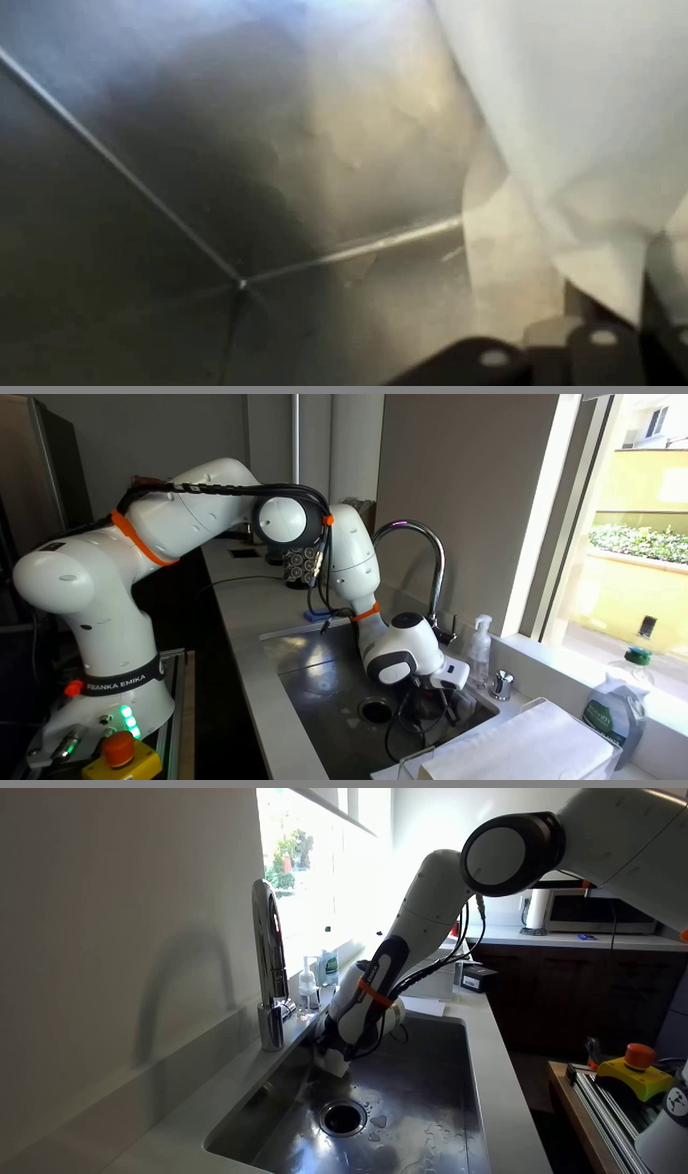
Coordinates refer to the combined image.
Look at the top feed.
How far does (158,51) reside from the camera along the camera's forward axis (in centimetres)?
18.0

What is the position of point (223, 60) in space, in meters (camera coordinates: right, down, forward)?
(-0.026, -0.030, 0.181)

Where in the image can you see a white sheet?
(625, 54)

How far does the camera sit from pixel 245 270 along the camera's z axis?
0.778 ft

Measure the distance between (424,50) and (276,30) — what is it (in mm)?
32

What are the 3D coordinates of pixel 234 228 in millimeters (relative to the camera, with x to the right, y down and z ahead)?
(-30, 10, 223)

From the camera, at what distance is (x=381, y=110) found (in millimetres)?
187

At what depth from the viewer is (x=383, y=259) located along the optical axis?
0.722 ft

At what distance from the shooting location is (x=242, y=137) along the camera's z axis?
19.8 centimetres

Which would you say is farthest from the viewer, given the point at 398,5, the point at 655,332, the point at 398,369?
the point at 398,369

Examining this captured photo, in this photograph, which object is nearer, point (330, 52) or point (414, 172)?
point (330, 52)

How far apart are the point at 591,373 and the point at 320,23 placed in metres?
0.097

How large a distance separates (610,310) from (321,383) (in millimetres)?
95

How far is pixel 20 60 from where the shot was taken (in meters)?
0.185

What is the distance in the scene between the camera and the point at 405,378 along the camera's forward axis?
4.49 inches

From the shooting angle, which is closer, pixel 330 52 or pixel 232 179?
pixel 330 52

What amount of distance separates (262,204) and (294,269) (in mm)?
28

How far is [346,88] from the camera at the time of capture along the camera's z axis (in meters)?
0.183
